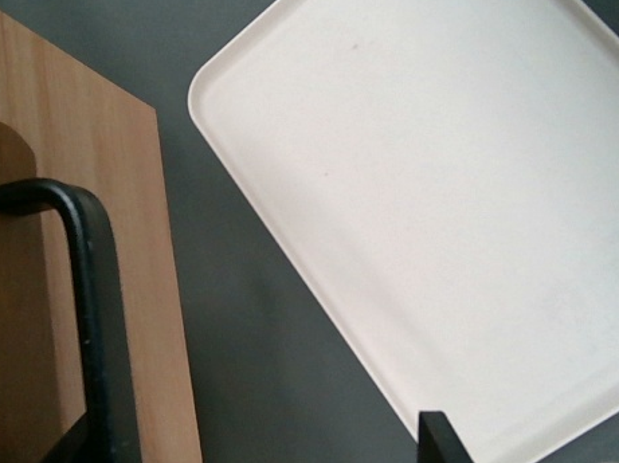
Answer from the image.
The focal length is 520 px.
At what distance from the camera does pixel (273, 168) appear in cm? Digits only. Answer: 41.4
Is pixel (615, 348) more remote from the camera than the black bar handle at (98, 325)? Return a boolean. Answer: True
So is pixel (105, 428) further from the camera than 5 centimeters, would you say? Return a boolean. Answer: True
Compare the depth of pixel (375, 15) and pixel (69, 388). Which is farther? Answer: pixel (375, 15)
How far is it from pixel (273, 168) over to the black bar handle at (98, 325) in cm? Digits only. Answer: 29.7
